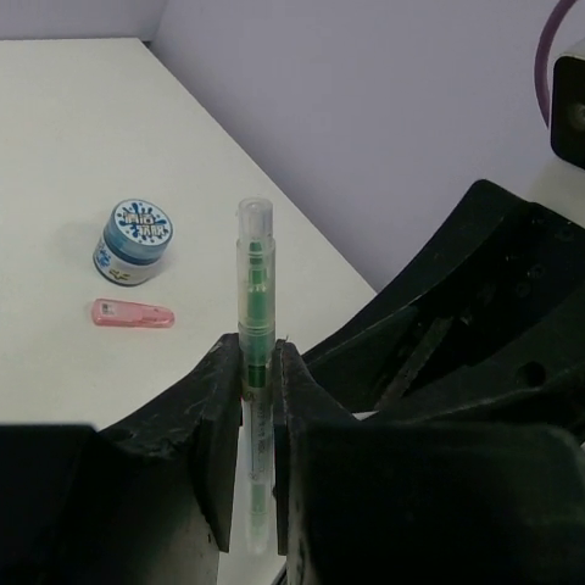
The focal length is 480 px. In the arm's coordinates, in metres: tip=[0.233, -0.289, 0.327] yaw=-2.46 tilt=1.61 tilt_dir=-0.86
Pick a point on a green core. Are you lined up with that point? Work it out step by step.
Green core: pixel (256, 293)
Spot straight below the gripper: (44, 561)
Error right in the picture ≈ -0.016 m (measured in the arm's xy plane; from this camera angle, the point appears right of the landing spot)
Error up in the picture ≈ -0.004 m
Picture right, in the arm's axes = (cos(yaw), sin(yaw)) = (cos(-2.46), sin(-2.46)) = (-0.777, -0.630)
Picture up, in the arm's axes = (-sin(yaw), cos(yaw)) = (0.630, -0.777)
Move = error right × picture right + error up × picture up = -0.016 × (-0.777, -0.630) + (-0.004) × (0.630, -0.777) = (0.010, 0.013) m
Target = tip + move = (0.233, -0.289) + (0.010, 0.013) = (0.243, -0.276) m
Length of the move = √(0.010² + 0.013²) = 0.016 m
Lined up (within 0.02 m)? 0.016 < 0.02, so yes
